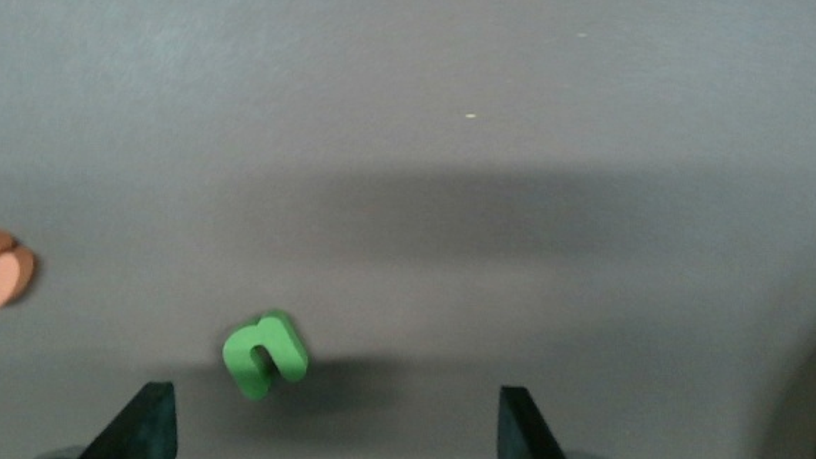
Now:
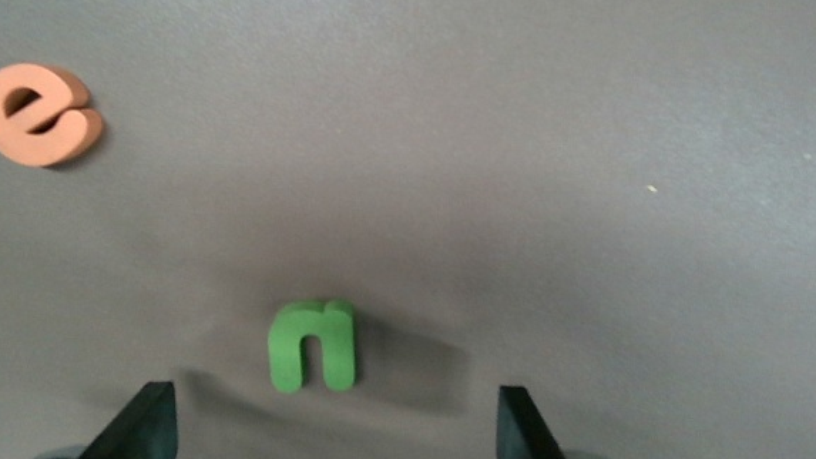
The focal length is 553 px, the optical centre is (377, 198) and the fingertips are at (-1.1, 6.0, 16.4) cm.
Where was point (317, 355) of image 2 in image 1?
[268, 361]
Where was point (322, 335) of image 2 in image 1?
[265, 343]
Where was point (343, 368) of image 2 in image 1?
[295, 363]
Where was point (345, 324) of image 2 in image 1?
[278, 327]
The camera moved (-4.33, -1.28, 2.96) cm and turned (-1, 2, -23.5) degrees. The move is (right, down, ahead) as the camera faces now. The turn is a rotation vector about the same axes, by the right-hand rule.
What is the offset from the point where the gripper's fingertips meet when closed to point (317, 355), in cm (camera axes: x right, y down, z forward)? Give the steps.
Same point in image 1: (268, 361)
Lens distortion: small
With the camera's turn undone = (268, 361) rotated by (1, -2, 23.5) degrees = (194, 291)
Parallax in x = 194 − 317 = -123 px
Pixels from centre = 194 − 377 = -183 px
Depth = (focal length × move right − pixels from centre × move ahead) ÷ parallax = (553 × (-4.33) − (-183) × 2.96) ÷ (-123) = (-2394.49 − (-541.68)) ÷ (-123) = -1852.81 ÷ (-123) = 15.1 cm
Right of the camera = (x − centre x) × depth ÷ focal length = (317 − 377) × 15.1 ÷ 553 = -1.6 cm
Down from the camera = (y − centre y) × depth ÷ focal length = (355 − 198) × 15.1 ÷ 553 = 4.3 cm
From the fingertips = (right, down, depth) − fingertips = (-1.6, 4.3, 15.1) − (-1.1, 6.0, 16.4) = (-0.5, -1.7, -1.3) cm
Is that point where the fingertips would close? no
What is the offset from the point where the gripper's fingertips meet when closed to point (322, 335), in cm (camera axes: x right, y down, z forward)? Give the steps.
Same point in image 1: (265, 343)
Lens distortion: small
With the camera's turn undone = (265, 343) rotated by (1, -2, 23.5) degrees = (199, 273)
Parallax in x = 199 − 322 = -123 px
Pixels from centre = 199 − 377 = -178 px
Depth = (focal length × move right − pixels from centre × move ahead) ÷ parallax = (553 × (-4.33) − (-178) × 2.96) ÷ (-123) = (-2394.49 − (-526.88)) ÷ (-123) = -1867.61 ÷ (-123) = 15.2 cm
Right of the camera = (x − centre x) × depth ÷ focal length = (322 − 377) × 15.2 ÷ 553 = -1.5 cm
Down from the camera = (y − centre y) × depth ÷ focal length = (335 − 198) × 15.2 ÷ 553 = 3.8 cm
From the fingertips = (right, down, depth) − fingertips = (-1.5, 3.8, 15.2) − (-1.1, 6.0, 16.4) = (-0.4, -2.2, -1.2) cm
Is that point where the fingertips would close? no
